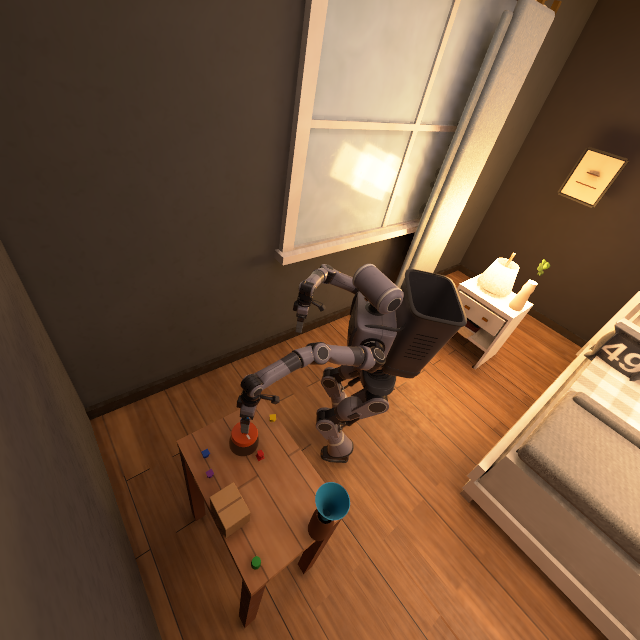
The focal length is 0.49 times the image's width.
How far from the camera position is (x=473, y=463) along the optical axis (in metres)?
2.37

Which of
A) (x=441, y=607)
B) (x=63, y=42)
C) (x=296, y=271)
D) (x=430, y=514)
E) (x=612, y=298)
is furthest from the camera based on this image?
(x=612, y=298)

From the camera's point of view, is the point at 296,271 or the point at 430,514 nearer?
the point at 430,514

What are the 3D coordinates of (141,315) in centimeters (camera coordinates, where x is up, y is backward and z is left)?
(2.6, -192.6, 104.0)

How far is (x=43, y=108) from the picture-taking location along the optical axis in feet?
3.84

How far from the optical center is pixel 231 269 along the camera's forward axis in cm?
213.3

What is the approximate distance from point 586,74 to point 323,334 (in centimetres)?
338.4

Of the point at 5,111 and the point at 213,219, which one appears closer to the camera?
the point at 5,111

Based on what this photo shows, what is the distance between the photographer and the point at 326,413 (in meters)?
1.91

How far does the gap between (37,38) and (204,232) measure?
0.93 meters

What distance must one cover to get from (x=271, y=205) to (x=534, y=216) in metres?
3.19

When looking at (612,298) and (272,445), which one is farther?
(612,298)

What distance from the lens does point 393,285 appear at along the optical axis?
140.5cm

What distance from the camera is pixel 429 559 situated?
1865mm

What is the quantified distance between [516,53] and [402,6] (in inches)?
38.28

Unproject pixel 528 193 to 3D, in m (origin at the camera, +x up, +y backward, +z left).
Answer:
(1.400, -3.657, -2.308)

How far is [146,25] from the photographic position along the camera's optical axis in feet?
3.95

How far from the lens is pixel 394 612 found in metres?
1.66

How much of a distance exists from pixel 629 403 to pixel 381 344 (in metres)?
2.07

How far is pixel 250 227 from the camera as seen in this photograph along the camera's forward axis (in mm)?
2026

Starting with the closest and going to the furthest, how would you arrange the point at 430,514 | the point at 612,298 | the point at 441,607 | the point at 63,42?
the point at 63,42 < the point at 441,607 < the point at 430,514 < the point at 612,298

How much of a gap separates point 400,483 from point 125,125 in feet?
7.95

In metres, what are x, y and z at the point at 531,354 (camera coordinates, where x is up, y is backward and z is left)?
(-0.359, -3.435, -2.199)
